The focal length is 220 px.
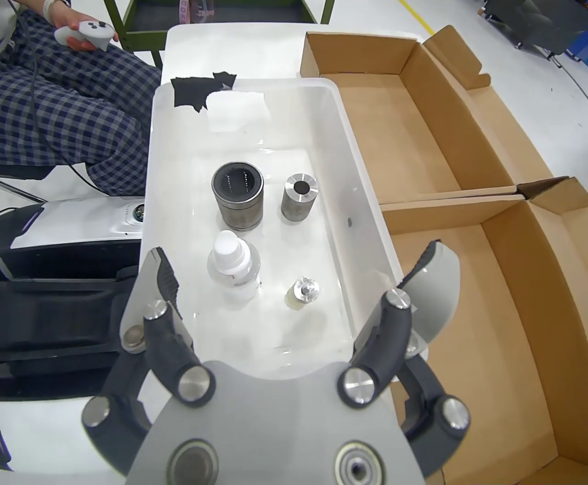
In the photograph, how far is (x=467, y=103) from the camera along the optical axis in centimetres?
31.0

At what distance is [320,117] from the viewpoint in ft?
0.90

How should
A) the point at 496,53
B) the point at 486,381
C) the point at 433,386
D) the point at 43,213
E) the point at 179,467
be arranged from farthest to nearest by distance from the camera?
the point at 496,53 → the point at 43,213 → the point at 486,381 → the point at 433,386 → the point at 179,467

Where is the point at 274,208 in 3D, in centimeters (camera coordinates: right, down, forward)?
(-1.5, -3.4, 28.9)

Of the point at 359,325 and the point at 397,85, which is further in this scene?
the point at 397,85

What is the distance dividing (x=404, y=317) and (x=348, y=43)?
0.46 m

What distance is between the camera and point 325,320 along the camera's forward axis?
0.24m

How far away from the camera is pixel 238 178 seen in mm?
240

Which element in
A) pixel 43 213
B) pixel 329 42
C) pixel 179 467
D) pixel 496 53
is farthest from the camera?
pixel 496 53

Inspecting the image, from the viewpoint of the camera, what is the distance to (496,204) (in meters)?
0.25

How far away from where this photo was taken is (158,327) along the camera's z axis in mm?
76

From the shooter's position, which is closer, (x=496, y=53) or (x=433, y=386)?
(x=433, y=386)

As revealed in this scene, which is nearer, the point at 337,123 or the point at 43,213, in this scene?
the point at 337,123

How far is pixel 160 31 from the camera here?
638mm

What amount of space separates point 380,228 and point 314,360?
15.5 cm

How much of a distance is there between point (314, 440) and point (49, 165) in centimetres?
67.0

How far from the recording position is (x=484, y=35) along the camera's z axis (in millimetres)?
2190

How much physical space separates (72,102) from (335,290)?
591mm

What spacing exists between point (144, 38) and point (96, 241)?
2.132 feet

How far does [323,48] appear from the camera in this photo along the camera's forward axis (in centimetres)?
35.7

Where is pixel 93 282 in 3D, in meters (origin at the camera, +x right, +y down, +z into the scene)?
(-0.465, 0.117, 0.518)

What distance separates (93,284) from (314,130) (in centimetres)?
61.0

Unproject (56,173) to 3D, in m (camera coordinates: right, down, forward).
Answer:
(-0.779, -0.208, 0.706)
